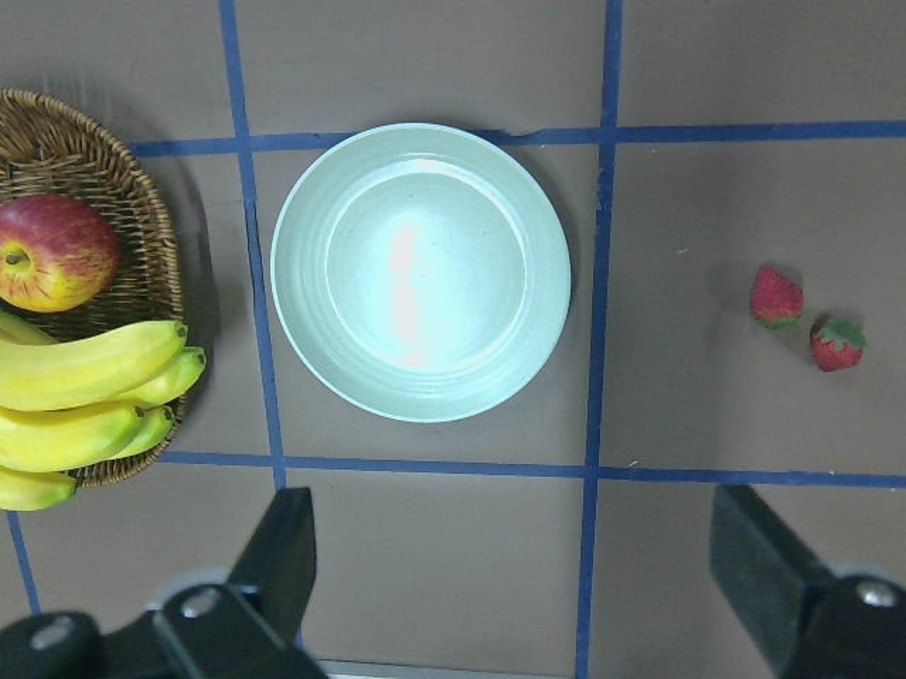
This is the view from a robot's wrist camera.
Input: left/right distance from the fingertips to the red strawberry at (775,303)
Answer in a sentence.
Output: The left-right offset of the red strawberry at (775,303) with respect to the end effector is 6.9 inches to the right.
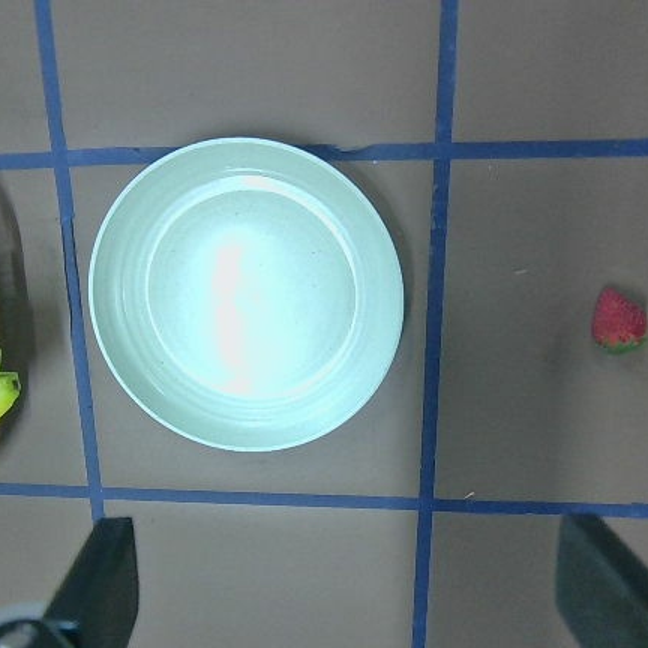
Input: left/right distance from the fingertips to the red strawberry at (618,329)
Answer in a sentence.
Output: The left-right offset of the red strawberry at (618,329) with respect to the end effector is 6.8 inches to the right.
